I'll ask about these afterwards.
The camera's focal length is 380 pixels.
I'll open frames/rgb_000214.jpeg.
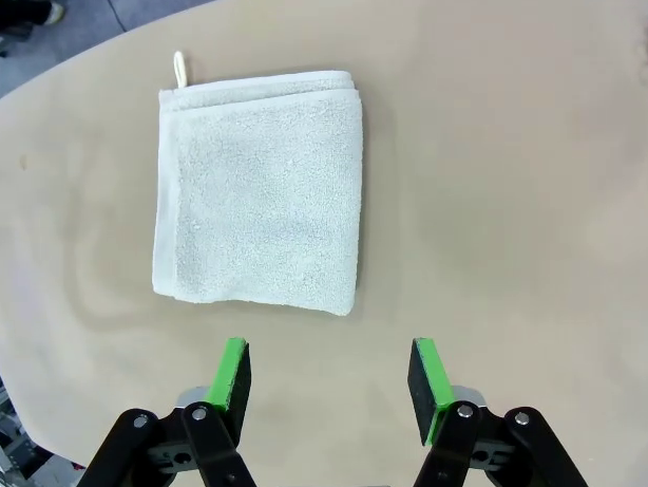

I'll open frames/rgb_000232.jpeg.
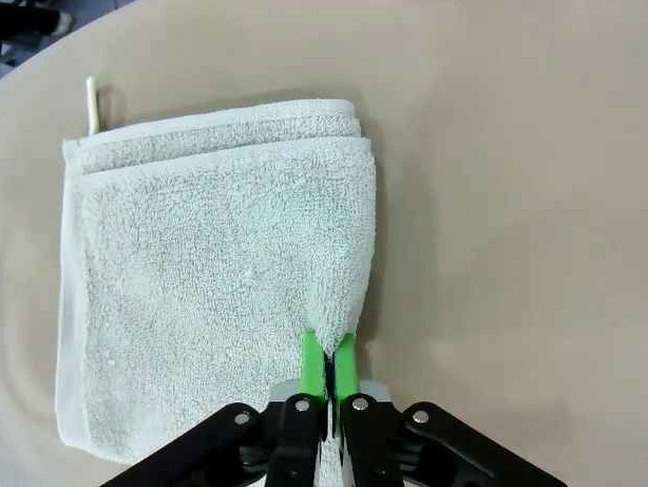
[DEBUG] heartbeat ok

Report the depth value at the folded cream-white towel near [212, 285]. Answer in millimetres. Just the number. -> 157
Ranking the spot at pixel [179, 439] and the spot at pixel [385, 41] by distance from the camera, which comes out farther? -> spot at pixel [385, 41]
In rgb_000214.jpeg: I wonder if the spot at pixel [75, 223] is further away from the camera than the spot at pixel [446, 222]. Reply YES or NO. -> YES.
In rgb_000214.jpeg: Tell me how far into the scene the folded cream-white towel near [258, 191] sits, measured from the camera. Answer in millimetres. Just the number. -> 318
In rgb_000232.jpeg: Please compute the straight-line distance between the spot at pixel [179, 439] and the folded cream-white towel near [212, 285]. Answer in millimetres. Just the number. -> 78
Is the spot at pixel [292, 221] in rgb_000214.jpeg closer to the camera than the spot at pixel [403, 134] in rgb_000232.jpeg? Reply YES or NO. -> NO.
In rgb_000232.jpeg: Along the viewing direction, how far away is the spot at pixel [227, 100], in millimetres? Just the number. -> 170
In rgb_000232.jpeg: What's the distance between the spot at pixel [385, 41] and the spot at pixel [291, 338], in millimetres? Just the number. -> 131
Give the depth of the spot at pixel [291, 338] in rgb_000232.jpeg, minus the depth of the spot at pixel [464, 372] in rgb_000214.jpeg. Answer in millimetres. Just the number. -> -168
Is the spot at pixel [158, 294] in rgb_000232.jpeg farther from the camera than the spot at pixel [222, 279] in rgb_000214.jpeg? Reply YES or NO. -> NO.
